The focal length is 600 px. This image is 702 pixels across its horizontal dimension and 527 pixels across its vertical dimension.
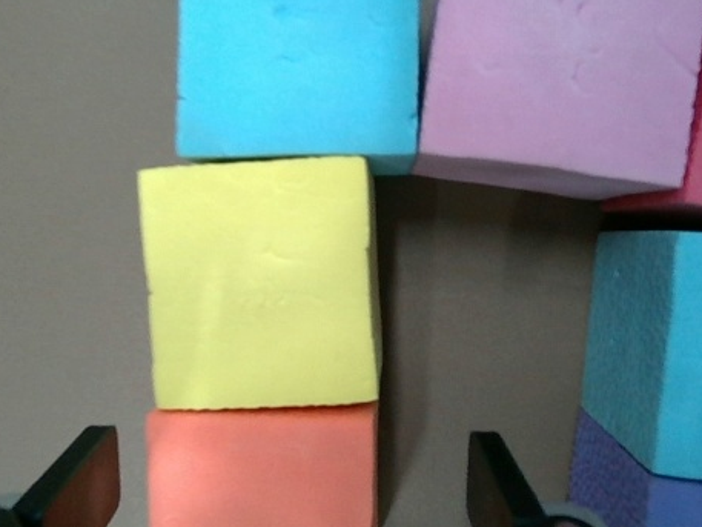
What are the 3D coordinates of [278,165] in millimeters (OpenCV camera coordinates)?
(-18, -25, 148)

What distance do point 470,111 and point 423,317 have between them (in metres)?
0.085

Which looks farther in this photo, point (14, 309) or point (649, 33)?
point (14, 309)

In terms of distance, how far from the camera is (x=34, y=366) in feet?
0.715

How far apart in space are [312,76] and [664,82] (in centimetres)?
8.3

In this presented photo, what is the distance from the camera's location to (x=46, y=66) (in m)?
0.211

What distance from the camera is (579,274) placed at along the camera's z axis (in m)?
0.203

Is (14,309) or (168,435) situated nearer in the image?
(168,435)

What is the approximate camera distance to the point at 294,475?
6.04 inches

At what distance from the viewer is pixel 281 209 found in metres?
0.149

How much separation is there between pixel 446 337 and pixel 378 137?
8.7 cm

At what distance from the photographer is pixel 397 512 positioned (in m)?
0.212

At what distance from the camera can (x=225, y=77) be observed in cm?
14.7

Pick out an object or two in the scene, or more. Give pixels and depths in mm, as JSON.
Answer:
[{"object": "yellow block", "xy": [258, 285], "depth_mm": 150}, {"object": "orange block", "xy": [264, 506], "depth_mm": 154}]

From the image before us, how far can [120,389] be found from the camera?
0.216 metres

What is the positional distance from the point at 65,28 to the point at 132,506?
177mm

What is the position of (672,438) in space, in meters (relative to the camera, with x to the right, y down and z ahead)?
(0.077, 0.042, 0.147)

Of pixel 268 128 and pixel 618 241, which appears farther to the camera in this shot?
pixel 618 241
